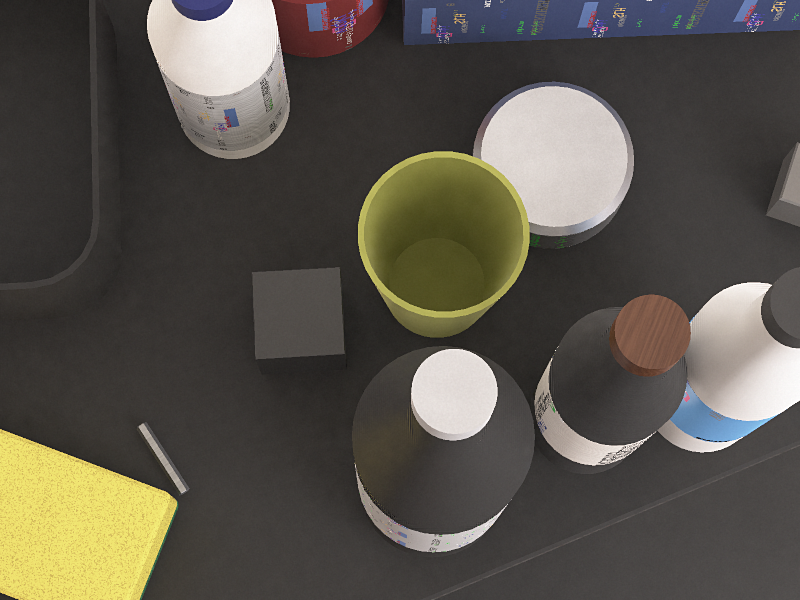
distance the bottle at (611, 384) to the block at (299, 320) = 0.201 m
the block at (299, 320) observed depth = 0.850 m
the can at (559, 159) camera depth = 0.880 m
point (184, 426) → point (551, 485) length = 0.195 m
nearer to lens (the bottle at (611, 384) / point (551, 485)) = the bottle at (611, 384)
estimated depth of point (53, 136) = 0.914 m
